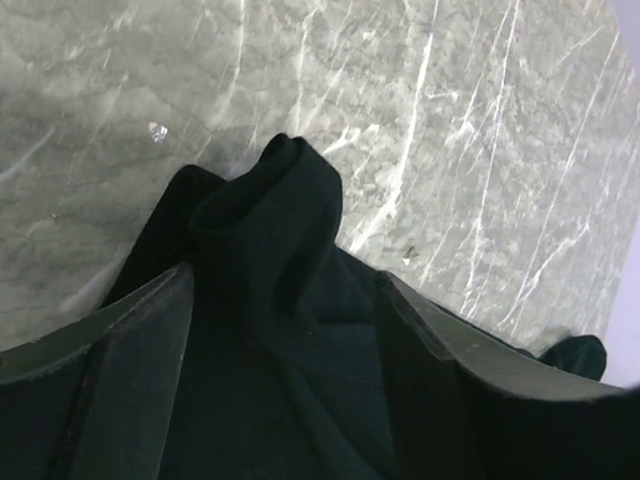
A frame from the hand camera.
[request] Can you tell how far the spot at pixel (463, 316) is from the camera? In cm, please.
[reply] 37.0
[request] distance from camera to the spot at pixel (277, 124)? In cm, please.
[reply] 20.1
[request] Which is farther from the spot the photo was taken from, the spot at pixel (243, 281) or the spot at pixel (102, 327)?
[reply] spot at pixel (243, 281)
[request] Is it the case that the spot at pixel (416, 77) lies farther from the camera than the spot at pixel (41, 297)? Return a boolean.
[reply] True
